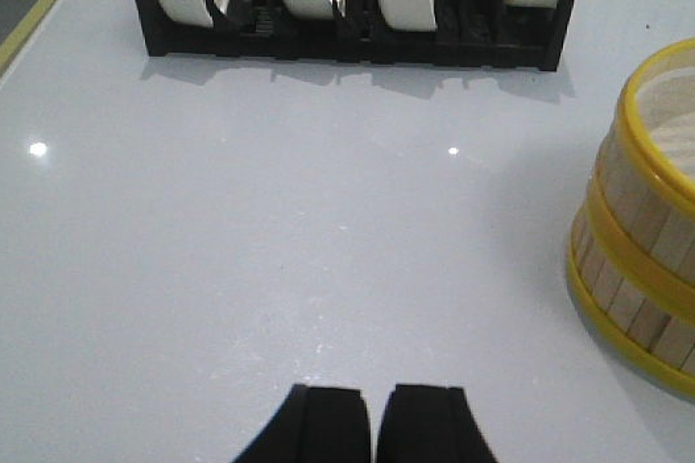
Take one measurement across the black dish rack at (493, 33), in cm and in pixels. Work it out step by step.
Actual size ≈ 40.1 cm
Edge pixels: (144, 35), (565, 35)
Apparent size = 565 − 144 = 421 px
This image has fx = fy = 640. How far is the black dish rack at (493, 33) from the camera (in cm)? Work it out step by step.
Depth = focal length × actual size ÷ apparent size = 640 × 40.1 ÷ 421 = 61.0 cm
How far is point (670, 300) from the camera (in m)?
0.360
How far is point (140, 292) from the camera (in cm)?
43.4
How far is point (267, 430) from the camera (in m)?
0.097
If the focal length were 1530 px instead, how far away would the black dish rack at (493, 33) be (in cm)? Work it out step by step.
Depth = focal length × actual size ÷ apparent size = 1530 × 40.1 ÷ 421 = 145.7 cm
